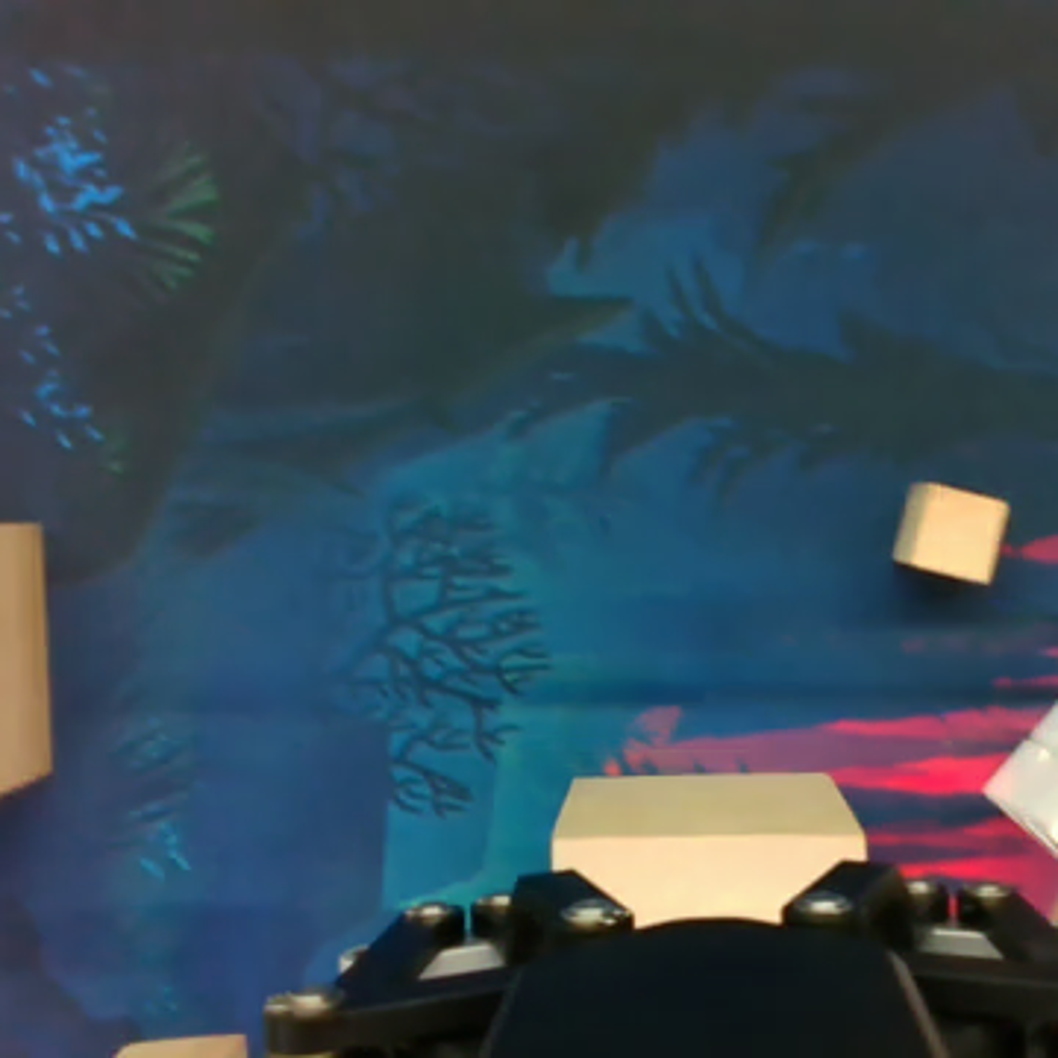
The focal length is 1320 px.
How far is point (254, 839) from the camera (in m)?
0.329
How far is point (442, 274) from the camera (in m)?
0.327
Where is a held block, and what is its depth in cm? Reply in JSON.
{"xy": [706, 841], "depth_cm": 24.7}
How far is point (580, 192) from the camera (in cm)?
32.9
